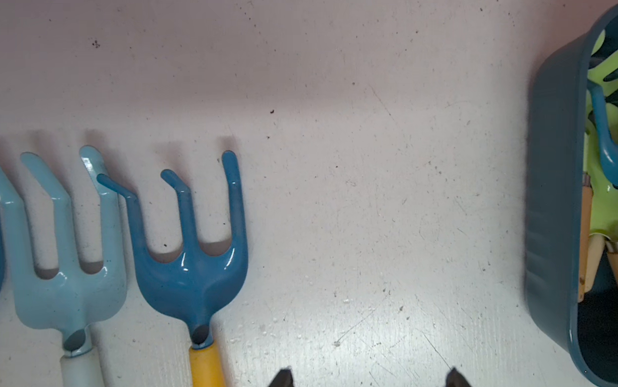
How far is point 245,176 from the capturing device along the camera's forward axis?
240 millimetres

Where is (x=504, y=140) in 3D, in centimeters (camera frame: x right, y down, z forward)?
(15.7, -4.0, 24.5)

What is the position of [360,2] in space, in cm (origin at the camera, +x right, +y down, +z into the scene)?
(3.8, -12.6, 23.6)

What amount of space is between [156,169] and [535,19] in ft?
0.981

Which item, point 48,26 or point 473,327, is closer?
point 48,26

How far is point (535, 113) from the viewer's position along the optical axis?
0.771ft

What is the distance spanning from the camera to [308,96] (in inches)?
9.39

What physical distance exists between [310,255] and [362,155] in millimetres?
78

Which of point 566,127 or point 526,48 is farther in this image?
point 526,48

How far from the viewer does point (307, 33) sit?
236 mm

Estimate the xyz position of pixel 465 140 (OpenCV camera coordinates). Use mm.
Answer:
(123, -39, 244)

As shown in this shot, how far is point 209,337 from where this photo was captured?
232mm

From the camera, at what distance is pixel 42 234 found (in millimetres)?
238

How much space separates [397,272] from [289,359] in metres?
0.100

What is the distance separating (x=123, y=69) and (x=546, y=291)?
0.319 metres

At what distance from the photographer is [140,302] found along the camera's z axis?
0.242m

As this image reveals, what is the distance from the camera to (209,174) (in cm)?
23.9

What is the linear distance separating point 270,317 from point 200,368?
51 millimetres

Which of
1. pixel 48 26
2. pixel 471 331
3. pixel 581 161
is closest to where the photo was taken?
pixel 581 161

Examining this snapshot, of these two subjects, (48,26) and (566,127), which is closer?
(566,127)

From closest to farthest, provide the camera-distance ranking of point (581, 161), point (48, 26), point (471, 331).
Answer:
point (581, 161) → point (48, 26) → point (471, 331)

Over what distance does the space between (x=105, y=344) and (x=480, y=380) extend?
27.9cm

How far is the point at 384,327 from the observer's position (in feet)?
0.818
